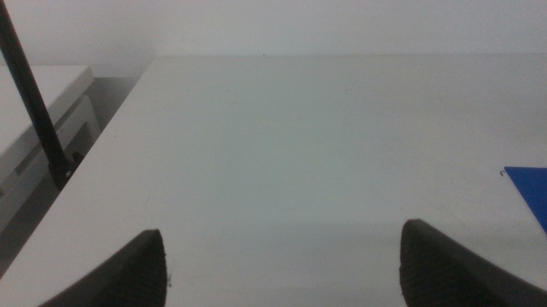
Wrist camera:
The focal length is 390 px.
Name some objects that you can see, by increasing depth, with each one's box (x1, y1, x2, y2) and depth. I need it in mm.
1. white side table: [0, 55, 547, 307], 358 mm
2. black metal pole: [0, 0, 75, 189], 435 mm
3. white side table: [0, 66, 100, 231], 440 mm

